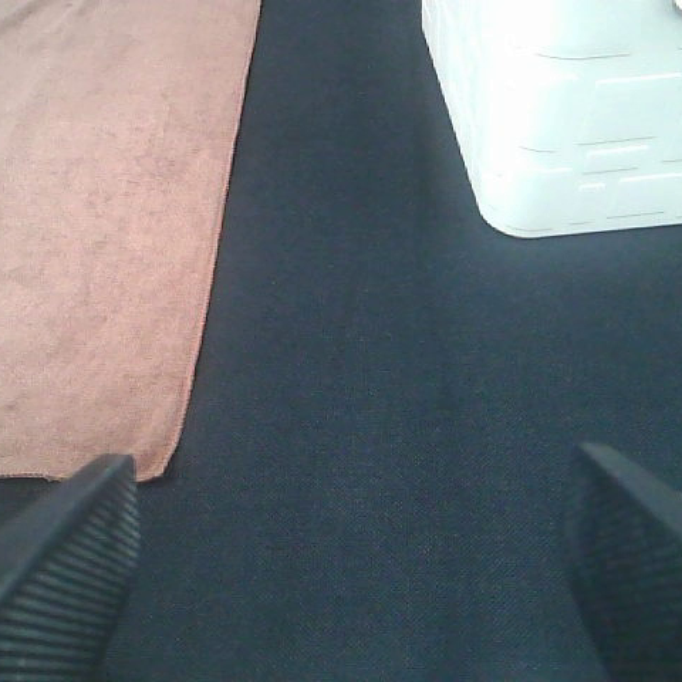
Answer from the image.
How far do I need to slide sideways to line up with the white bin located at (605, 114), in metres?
Maybe 0.129 metres to the right.
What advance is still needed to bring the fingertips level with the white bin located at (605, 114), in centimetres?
The white bin located at (605, 114): 25.0 centimetres.
